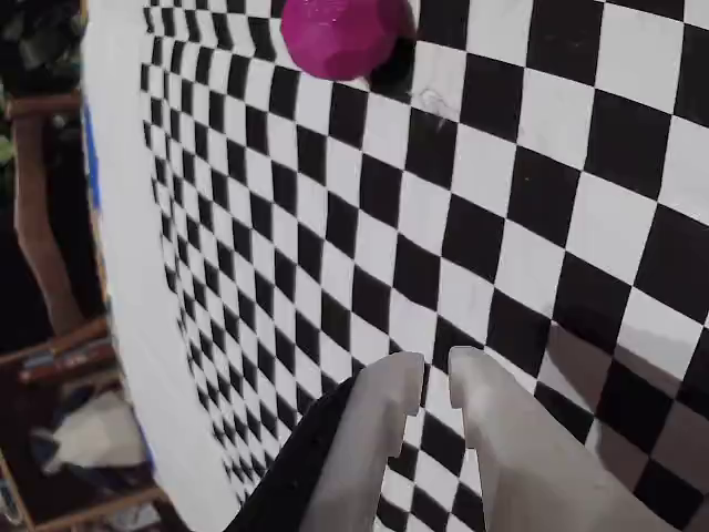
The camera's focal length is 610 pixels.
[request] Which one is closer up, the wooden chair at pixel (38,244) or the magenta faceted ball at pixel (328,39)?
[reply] The magenta faceted ball
